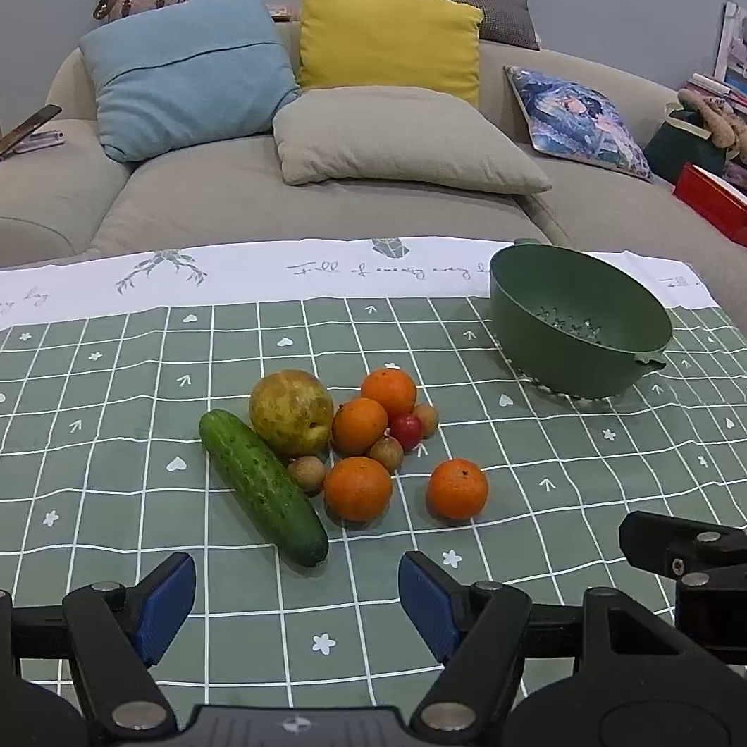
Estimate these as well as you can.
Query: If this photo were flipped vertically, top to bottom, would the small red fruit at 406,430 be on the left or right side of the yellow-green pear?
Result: right
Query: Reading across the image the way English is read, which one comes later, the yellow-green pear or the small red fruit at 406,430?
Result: the small red fruit
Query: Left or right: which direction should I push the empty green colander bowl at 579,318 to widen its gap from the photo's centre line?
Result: right
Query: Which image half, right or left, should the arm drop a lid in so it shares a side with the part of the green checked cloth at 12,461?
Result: left
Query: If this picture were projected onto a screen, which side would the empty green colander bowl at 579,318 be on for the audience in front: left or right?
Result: right
